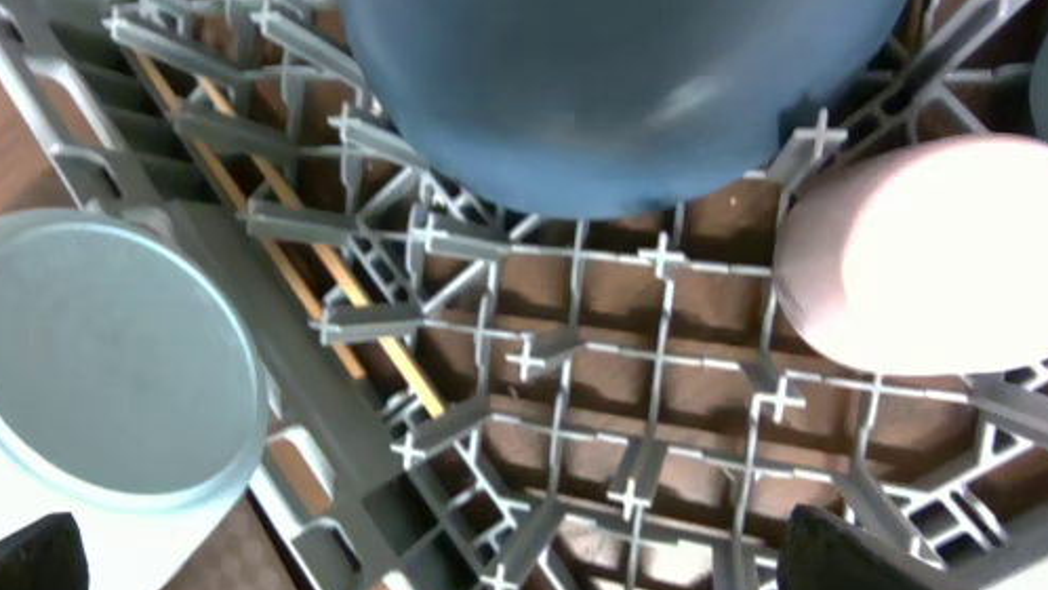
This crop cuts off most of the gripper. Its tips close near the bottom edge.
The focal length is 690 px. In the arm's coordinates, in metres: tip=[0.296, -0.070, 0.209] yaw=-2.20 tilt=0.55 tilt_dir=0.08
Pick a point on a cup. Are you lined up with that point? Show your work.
Cup: at (941, 260)
Going straight down, the gripper lands at: (622, 389)
Gap right in the picture ~ 0.085 m
Gap up in the picture ~ 0.047 m
Picture right, in the arm's axes = (cos(yaw), sin(yaw)) = (cos(-2.20), sin(-2.20)) = (-0.589, -0.808)
Picture up, in the arm's axes = (-sin(yaw), cos(yaw)) = (0.808, -0.589)
Move = gap right * picture right + gap up * picture up = 0.085 * (-0.589, -0.808) + 0.047 * (0.808, -0.589) = (-0.012, -0.096) m
Target = tip + move = (0.296, -0.070) + (-0.012, -0.096) = (0.284, -0.166) m
Length of the move = sqrt((-0.012)**2 + (-0.096)**2) = 0.097 m
Lined up (within 0.02 m)? 0.097 >= 0.02, so no
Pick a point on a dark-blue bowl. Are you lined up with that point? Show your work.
Dark-blue bowl: at (596, 74)
Going straight down, the gripper lands at: (622, 389)
Gap right in the picture ~ 0.003 m
Gap up in the picture ~ 0.106 m
Picture right, in the arm's axes = (cos(yaw), sin(yaw)) = (cos(-2.20), sin(-2.20)) = (-0.589, -0.808)
Picture up, in the arm's axes = (-sin(yaw), cos(yaw)) = (0.808, -0.589)
Move = gap right * picture right + gap up * picture up = 0.003 * (-0.589, -0.808) + 0.106 * (0.808, -0.589) = (0.084, -0.065) m
Target = tip + move = (0.296, -0.070) + (0.084, -0.065) = (0.380, -0.135) m
Length of the move = sqrt(0.084**2 + (-0.065)**2) = 0.106 m
Lined up (within 0.02 m)? 0.106 >= 0.02, so no
